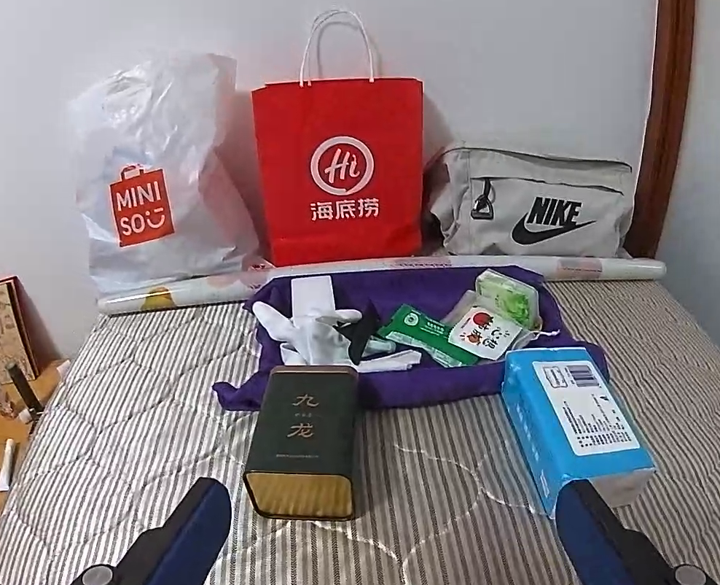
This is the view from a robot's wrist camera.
From where the picture was taken, the purple cloth at (x=423, y=384) is about 0.412 metres away.
The distance from the purple cloth at (x=423, y=384) to pixel (x=672, y=216) is 0.690 metres.
Measured from the camera, pixel (x=124, y=92) is 0.496 metres away.
The distance from the dark green tea tin at (x=304, y=443) to pixel (x=241, y=480) is 0.093 metres.
Pixel (x=119, y=268) and pixel (x=241, y=480) differ in depth, and the closer of them is pixel (x=241, y=480).
Out of the dark green tea tin at (x=304, y=443) and pixel (x=649, y=241), closest to the camera is the dark green tea tin at (x=304, y=443).
Taking depth into account, pixel (x=285, y=564) and pixel (x=338, y=229) are 0.467 metres apart.
